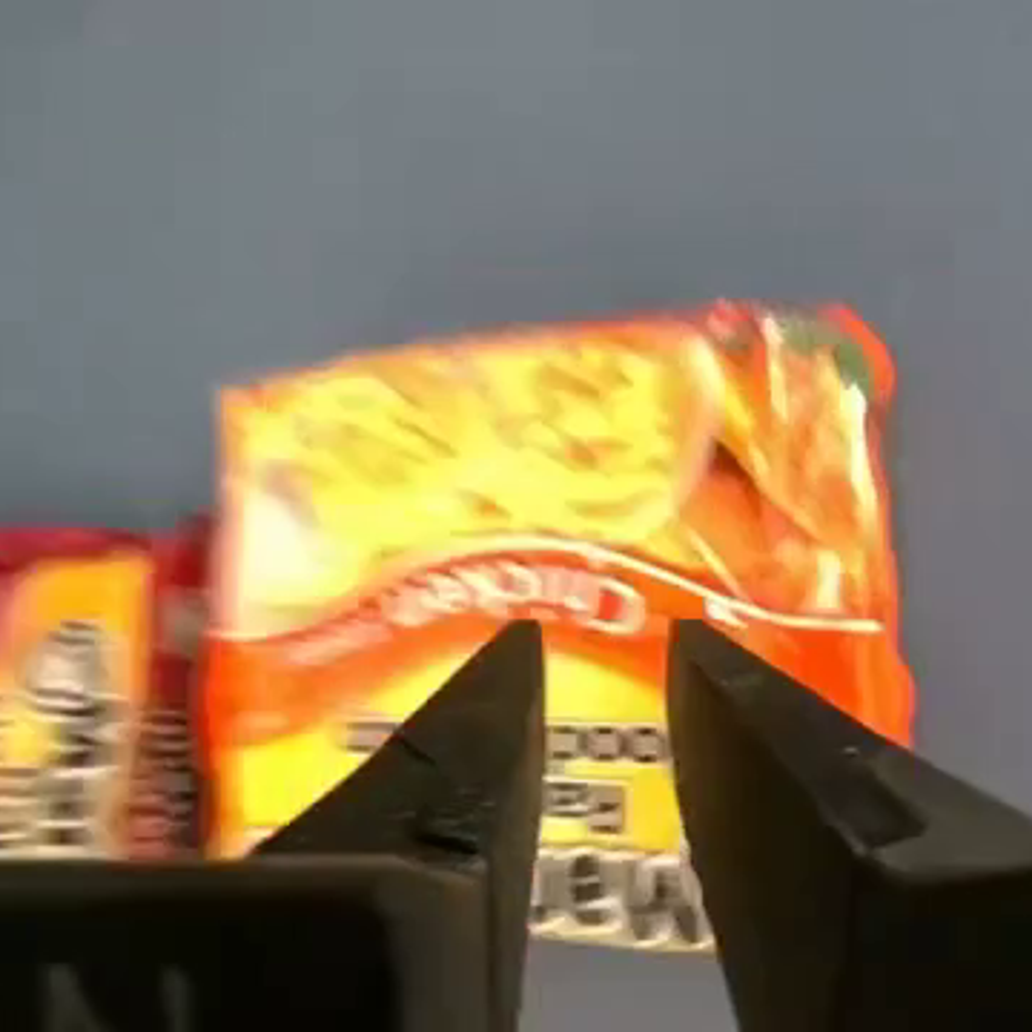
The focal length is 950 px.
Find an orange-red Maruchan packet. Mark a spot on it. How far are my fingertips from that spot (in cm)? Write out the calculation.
Where the fingertips would meet: pixel (627, 681), depth ≈ 10.9 cm
Orange-red Maruchan packet: pixel (603, 477), depth ≈ 16.2 cm
Ahead = object depth − fingertip depth = 16.2 − 10.9 = 5.3 cm
Right of the fingertips ≈ 0.1 cm
Down from the fingertips ≈ -2.6 cm
Total distance = √(ahead² + right² + down²) = √(5.3² + 0.1² + (-2.6)²) = 5.9 cm
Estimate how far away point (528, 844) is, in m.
0.091
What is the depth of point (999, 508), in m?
0.170
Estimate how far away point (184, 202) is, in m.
0.243
